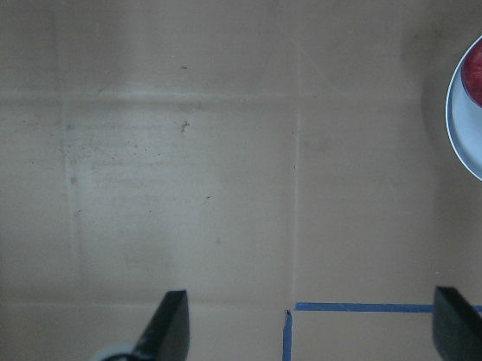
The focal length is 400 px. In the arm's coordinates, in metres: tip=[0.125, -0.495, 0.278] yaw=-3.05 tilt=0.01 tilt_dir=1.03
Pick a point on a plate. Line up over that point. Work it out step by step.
Plate: at (470, 125)
Going straight down, the gripper lands at: (293, 179)
Offset right in the picture ≈ 0.180 m
Offset up in the picture ≈ 0.055 m
Picture right, in the arm's axes = (cos(yaw), sin(yaw)) = (cos(-3.05), sin(-3.05)) = (-0.996, -0.091)
Picture up, in the arm's axes = (-sin(yaw), cos(yaw)) = (0.091, -0.996)
Move = offset right × picture right + offset up × picture up = 0.180 × (-0.996, -0.091) + 0.055 × (0.091, -0.996) = (-0.174, -0.071) m
Goal = tip + move = (0.125, -0.495) + (-0.174, -0.071) = (-0.049, -0.566) m
Length of the move = √((-0.174)² + (-0.071)²) = 0.188 m
Lined up already (within 0.02 m)? 0.188 ≥ 0.02, so no
